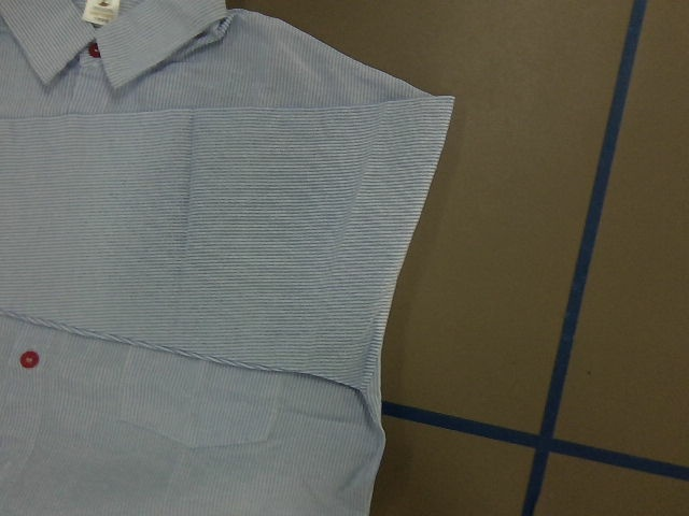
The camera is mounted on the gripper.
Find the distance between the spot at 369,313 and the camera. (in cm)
The spot at 369,313 sits about 35.4 cm away.
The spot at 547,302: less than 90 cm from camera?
Yes
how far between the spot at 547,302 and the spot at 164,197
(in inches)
approx 11.6 in
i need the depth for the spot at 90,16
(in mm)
Roughly 379 mm from the viewpoint.
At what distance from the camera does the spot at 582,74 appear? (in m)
Estimated at 0.375 m.
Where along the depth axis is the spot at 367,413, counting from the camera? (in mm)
Roughly 363 mm.
